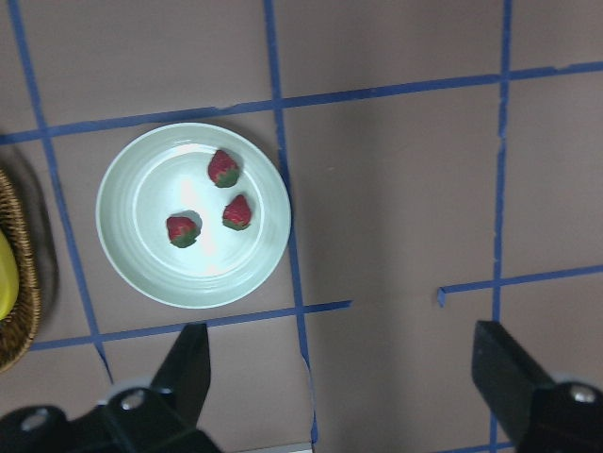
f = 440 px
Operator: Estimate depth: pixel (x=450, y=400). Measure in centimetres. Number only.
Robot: 57.2
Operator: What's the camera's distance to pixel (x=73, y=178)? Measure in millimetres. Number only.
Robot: 460
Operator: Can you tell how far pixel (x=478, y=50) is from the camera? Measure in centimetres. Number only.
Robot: 45.1
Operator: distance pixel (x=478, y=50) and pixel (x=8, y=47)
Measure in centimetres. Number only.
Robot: 46.3
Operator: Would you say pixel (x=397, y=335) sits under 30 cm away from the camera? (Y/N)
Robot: N
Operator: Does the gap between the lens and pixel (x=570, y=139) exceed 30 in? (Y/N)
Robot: N
